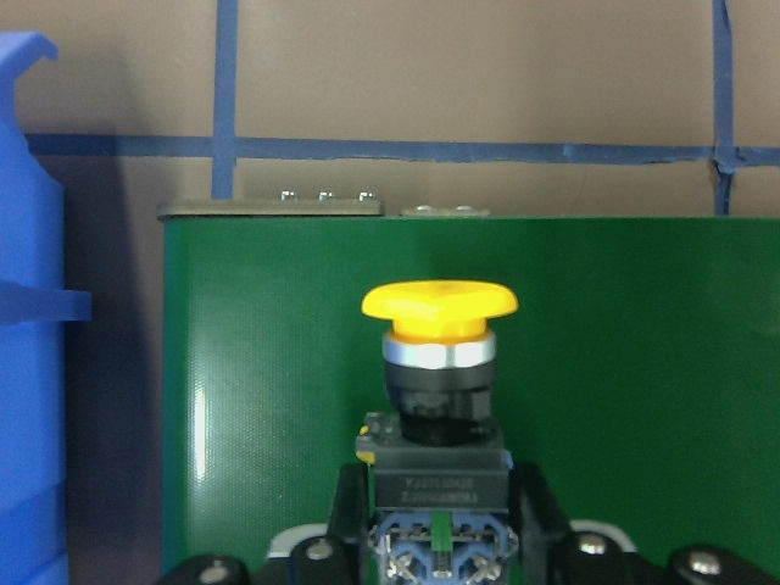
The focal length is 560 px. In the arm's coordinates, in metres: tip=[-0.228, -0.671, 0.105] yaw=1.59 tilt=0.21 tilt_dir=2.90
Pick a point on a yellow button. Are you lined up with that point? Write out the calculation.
Yellow button: pixel (429, 311)
Going straight down, the gripper lands at: (437, 497)
Gap right in the picture ≈ -0.003 m
Gap up in the picture ≈ 0.051 m
Picture right, in the arm's axes = (cos(yaw), sin(yaw)) = (cos(1.59), sin(1.59)) = (-0.019, 1.000)
Picture up, in the arm's axes = (-sin(yaw), cos(yaw)) = (-1.000, -0.019)
Move = gap right × picture right + gap up × picture up = -0.003 × (-0.019, 1.000) + 0.051 × (-1.000, -0.019) = (-0.051, -0.004) m
New position = tip + move = (-0.228, -0.671) + (-0.051, -0.004) = (-0.279, -0.675) m
Distance to move = √((-0.051)² + (-0.004)²) = 0.051 m
Lined up (within 0.02 m)? 0.051 ≥ 0.02, so no
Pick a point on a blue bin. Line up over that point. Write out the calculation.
Blue bin: pixel (37, 305)
Going straight down, the gripper lands at: (437, 497)
Gap right in the picture ≈ -0.146 m
Gap up in the picture ≈ 0.062 m
Picture right, in the arm's axes = (cos(yaw), sin(yaw)) = (cos(1.59), sin(1.59)) = (-0.019, 1.000)
Picture up, in the arm's axes = (-sin(yaw), cos(yaw)) = (-1.000, -0.019)
Move = gap right × picture right + gap up × picture up = -0.146 × (-0.019, 1.000) + 0.062 × (-1.000, -0.019) = (-0.059, -0.147) m
New position = tip + move = (-0.228, -0.671) + (-0.059, -0.147) = (-0.287, -0.818) m
Distance to move = √((-0.059)² + (-0.147)²) = 0.158 m
Lined up to begin with (within 0.02 m)? 0.158 ≥ 0.02, so no
